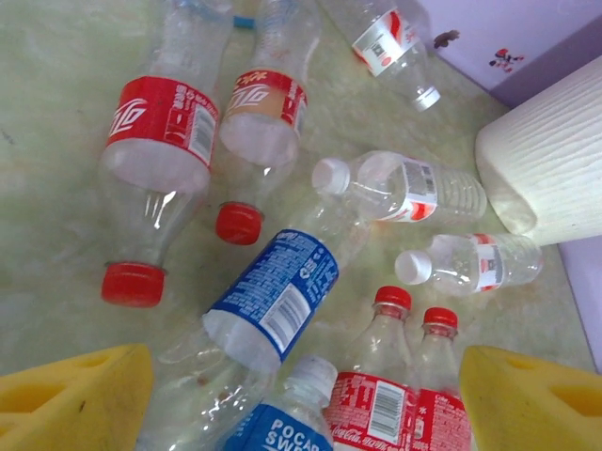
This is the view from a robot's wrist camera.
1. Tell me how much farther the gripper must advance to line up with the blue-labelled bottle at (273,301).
Looks like 9.3 centimetres.
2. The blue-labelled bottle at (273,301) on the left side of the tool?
yes
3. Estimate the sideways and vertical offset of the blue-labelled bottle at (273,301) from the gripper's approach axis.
Go 1.9 centimetres to the left and 6.8 centimetres down.
